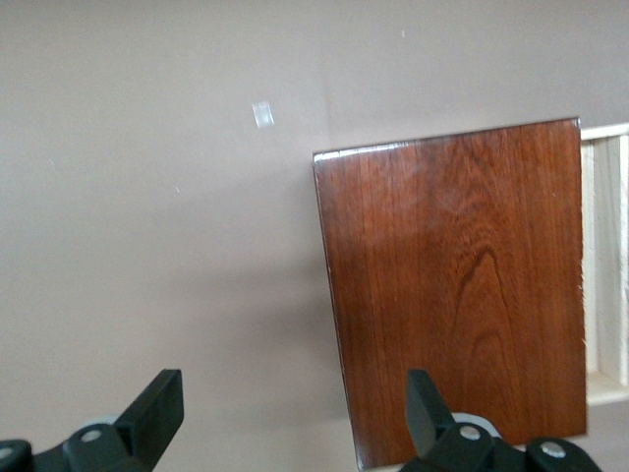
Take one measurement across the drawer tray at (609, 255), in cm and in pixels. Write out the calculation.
Real span ≈ 32.2 cm
Edge pixels: (604, 126), (604, 401)
Apparent span = 401 - 126 = 275 px
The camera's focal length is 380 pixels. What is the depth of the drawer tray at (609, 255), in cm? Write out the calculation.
Distance from the camera = focal length * real span / apparent span = 380 * 32.2 / 275 = 44.5 cm
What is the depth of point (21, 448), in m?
0.102
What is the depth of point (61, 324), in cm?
58.9
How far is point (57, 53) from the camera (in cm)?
52.7
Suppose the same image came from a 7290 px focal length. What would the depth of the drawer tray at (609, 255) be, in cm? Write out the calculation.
Distance from the camera = focal length * real span / apparent span = 7290 * 32.2 / 275 = 853.6 cm
